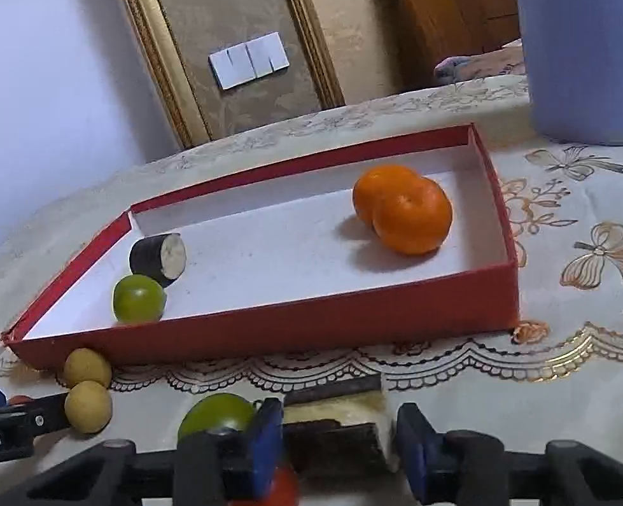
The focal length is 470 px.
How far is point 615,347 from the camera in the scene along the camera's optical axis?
157 millimetres

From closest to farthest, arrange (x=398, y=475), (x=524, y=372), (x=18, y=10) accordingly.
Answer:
1. (x=398, y=475)
2. (x=524, y=372)
3. (x=18, y=10)

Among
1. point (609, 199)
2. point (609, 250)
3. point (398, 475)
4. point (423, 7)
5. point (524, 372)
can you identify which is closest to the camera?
point (398, 475)

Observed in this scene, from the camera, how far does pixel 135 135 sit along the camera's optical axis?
104.0 centimetres

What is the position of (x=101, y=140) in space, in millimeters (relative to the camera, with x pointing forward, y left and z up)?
(1004, 485, 266)

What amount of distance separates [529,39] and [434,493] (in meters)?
0.387

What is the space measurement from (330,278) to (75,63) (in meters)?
0.968

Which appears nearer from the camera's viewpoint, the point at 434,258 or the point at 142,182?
the point at 434,258

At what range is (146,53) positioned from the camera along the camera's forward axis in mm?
909

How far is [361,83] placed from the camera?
1195 mm

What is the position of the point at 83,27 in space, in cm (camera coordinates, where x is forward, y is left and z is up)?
(90.8, 52.3, 52.4)

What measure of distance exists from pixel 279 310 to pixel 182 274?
162mm

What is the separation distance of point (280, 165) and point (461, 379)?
9.84 inches

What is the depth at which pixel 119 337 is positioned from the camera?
23.6 centimetres

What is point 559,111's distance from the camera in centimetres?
34.1

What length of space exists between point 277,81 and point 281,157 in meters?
0.618

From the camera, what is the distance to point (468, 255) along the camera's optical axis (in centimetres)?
24.3

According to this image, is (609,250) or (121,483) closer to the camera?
(121,483)

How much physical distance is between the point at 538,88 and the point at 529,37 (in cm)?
4.6

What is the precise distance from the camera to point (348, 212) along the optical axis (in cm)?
33.2

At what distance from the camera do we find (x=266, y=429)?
10.6 centimetres

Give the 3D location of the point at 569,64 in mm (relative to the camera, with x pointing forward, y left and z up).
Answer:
(313, -199, 153)

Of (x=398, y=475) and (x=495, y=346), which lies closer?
(x=398, y=475)
